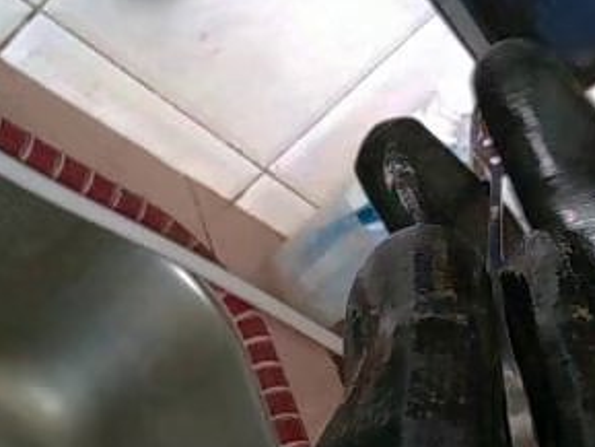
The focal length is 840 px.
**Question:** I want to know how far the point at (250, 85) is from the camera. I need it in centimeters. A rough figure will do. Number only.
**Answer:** 55

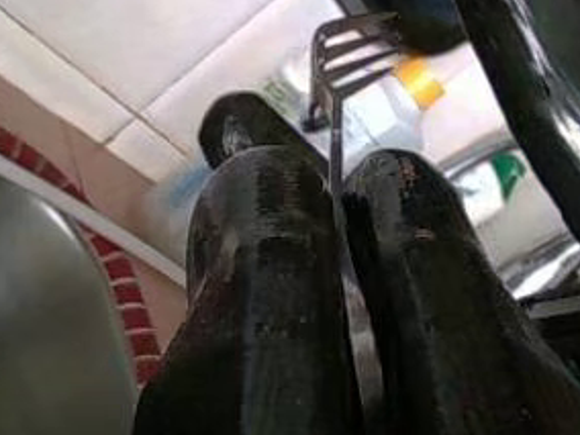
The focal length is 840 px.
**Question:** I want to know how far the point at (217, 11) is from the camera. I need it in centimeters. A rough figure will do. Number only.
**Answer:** 56

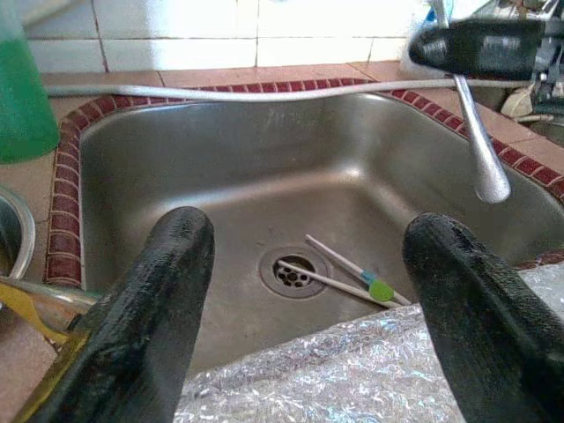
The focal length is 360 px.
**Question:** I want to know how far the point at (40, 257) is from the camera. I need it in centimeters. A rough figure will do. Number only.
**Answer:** 20

